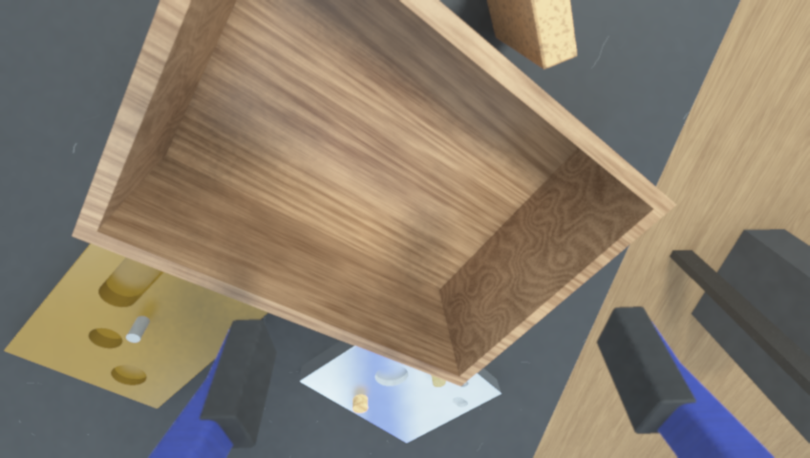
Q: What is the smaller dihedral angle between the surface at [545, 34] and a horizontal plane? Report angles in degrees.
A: 1°
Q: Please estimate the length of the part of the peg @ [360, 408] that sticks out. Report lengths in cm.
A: 1 centimetre
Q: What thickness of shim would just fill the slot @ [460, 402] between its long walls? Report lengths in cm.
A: 1 centimetre
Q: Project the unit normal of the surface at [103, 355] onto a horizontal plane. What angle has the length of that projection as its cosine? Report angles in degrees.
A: 90°
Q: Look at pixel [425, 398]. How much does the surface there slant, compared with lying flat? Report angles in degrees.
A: 0°
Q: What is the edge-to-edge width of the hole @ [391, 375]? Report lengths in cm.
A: 3 centimetres
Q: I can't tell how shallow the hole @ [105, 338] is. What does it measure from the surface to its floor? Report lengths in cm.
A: 1 centimetre
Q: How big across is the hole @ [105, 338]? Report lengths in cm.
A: 2 centimetres
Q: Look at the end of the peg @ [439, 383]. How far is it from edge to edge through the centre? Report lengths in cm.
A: 1 centimetre
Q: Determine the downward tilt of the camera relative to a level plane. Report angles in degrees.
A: 55°
